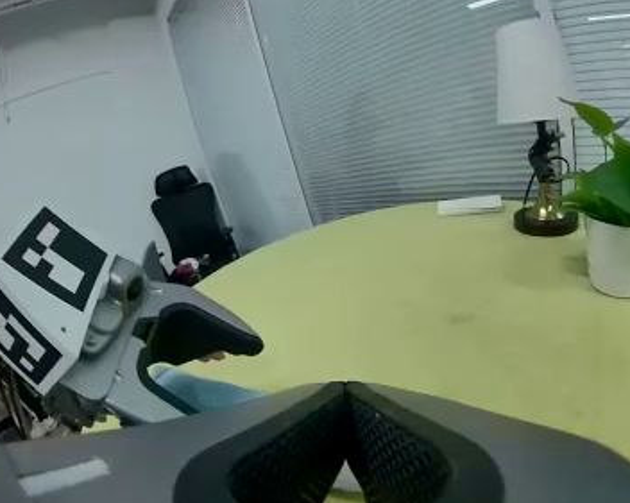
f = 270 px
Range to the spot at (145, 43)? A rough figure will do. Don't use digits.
Sixty-eight inches
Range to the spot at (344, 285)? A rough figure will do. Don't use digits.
Eighteen inches
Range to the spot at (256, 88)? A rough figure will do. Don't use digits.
Forty-nine inches
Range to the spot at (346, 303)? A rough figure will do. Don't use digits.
Sixteen inches
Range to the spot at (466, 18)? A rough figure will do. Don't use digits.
Twenty inches
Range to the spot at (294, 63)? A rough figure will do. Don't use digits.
Thirty-nine inches
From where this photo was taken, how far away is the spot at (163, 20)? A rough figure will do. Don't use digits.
Sixty-five inches
